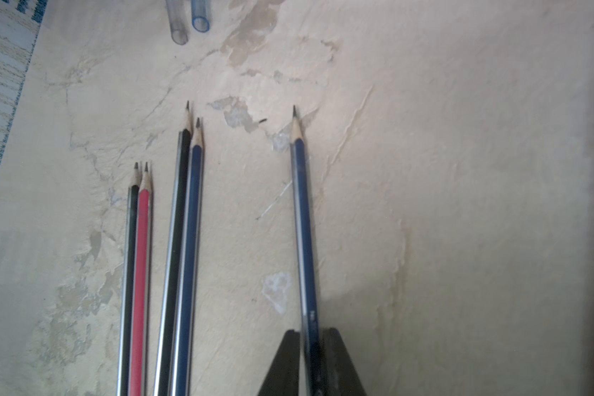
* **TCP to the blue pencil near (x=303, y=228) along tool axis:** 0.029 m
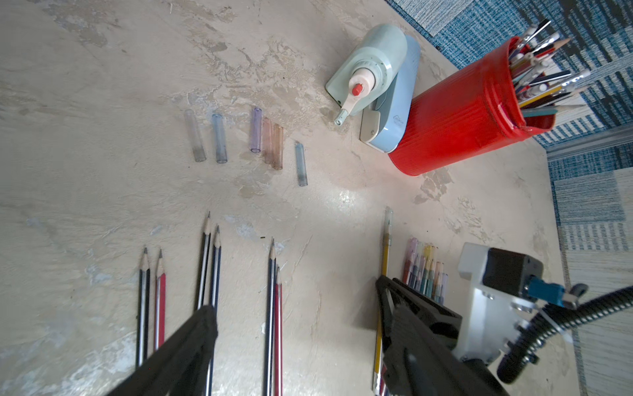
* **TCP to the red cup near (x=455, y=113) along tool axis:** 0.193 m
